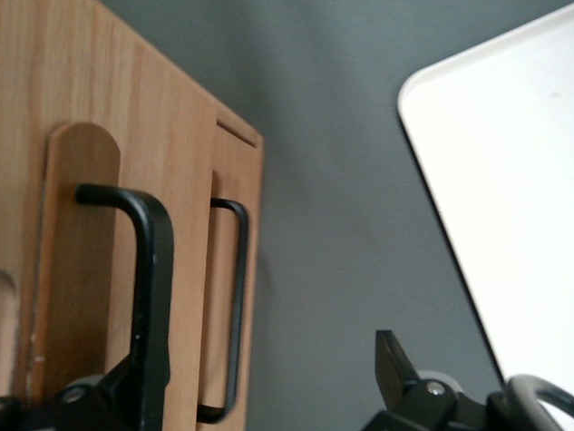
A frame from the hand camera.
The depth of the point at 536,68 is 32 cm.
The distance from the point at 365,349 to the point at 536,68 is 31 cm.
The camera sees the point at 361,396 at a depth of 36 cm.
The vector from the point at 525,218 to the point at 483,210 has a length of 4 cm.
From the camera's viewpoint, the closer of the point at 52,285 and the point at 365,349 is the point at 52,285.
As far as I can tell, the point at 75,241 is 13 cm from the camera.
